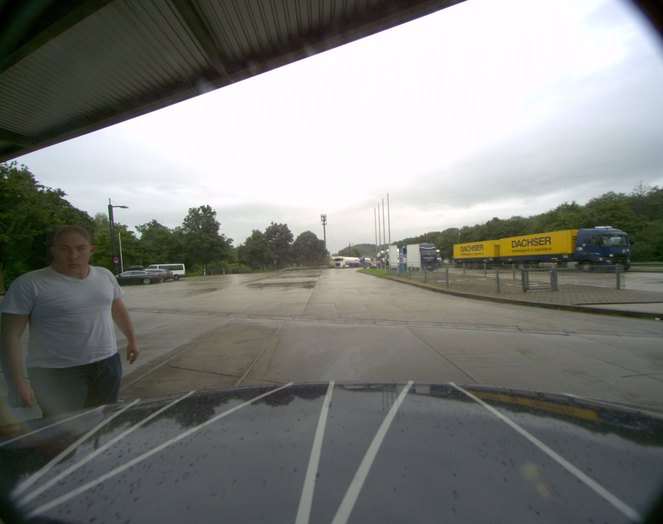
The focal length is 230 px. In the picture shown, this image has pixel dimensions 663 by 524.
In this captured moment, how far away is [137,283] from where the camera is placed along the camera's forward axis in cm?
2207

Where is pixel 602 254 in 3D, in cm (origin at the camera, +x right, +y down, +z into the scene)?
(2258, -81, 1951)

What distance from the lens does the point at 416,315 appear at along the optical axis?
6909 mm

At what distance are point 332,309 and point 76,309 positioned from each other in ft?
22.8

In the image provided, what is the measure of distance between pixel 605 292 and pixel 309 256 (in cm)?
5905

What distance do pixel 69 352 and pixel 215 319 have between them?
6223 millimetres

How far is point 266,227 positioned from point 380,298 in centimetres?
5754

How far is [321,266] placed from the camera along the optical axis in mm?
65996

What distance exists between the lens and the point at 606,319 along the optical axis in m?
5.80

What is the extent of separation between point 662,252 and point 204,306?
52386 millimetres

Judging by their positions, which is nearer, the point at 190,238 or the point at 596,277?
the point at 596,277

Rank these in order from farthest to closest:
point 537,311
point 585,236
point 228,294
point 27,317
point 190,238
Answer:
point 190,238 > point 585,236 > point 228,294 > point 537,311 > point 27,317

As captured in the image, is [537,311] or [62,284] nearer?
[62,284]

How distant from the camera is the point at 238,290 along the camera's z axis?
1547cm

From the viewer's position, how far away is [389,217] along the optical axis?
29.0 meters

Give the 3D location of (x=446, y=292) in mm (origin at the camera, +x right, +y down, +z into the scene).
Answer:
(5259, 1270, 10762)

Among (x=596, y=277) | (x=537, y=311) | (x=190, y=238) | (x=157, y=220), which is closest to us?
(x=537, y=311)

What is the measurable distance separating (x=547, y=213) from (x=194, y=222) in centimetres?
6317

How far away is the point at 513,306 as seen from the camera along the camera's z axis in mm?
7546

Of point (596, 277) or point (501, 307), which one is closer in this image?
point (501, 307)

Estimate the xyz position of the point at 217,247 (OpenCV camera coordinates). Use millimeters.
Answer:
(-20821, -3081, 41923)

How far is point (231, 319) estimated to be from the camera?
712cm

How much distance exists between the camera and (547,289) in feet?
32.9
